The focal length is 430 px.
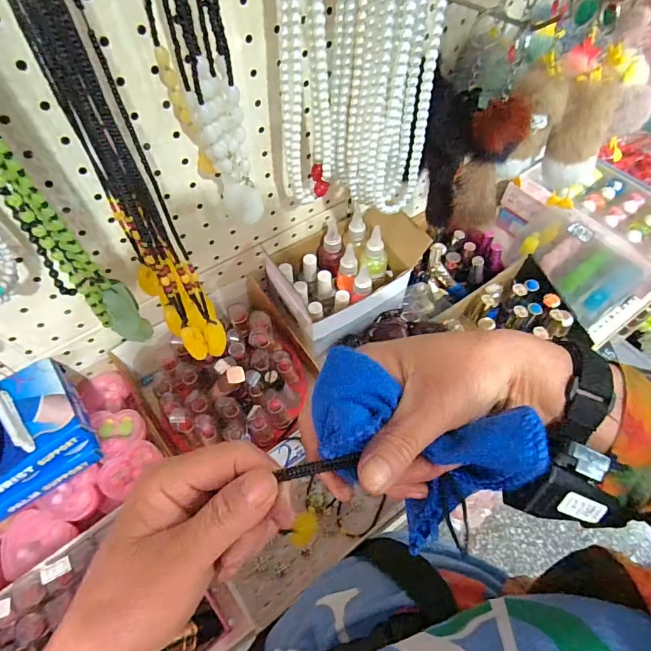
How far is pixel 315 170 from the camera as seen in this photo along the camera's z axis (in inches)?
15.34

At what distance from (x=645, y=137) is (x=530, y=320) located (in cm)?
51.2

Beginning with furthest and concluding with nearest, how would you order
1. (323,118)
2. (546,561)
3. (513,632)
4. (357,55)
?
(546,561) > (323,118) > (357,55) > (513,632)

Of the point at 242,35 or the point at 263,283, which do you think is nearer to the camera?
the point at 242,35

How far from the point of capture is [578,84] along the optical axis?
391 millimetres

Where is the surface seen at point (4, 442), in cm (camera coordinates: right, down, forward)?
(-26.7, 9.8, 35.9)

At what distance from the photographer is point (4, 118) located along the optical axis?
26.8cm

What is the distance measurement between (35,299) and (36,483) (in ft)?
0.531

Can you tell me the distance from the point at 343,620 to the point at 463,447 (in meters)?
0.174

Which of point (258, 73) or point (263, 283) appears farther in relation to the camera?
point (263, 283)

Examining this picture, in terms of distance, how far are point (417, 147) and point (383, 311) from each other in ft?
0.762

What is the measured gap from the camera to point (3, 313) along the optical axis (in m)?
0.360

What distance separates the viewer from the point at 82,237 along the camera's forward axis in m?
0.353

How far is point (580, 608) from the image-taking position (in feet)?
0.751

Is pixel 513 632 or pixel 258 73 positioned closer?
pixel 513 632

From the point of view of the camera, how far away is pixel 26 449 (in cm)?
36.1

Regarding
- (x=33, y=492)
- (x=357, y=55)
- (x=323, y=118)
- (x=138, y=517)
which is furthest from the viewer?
(x=33, y=492)

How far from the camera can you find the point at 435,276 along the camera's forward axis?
2.142 ft

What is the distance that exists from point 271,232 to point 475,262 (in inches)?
12.56

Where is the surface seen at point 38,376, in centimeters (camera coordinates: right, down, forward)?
(-26.8, 4.7, 40.2)

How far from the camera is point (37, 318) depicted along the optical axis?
38.4 cm

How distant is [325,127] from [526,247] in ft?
1.413

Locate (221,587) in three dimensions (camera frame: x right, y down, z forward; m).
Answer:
(-0.094, 0.238, 0.391)
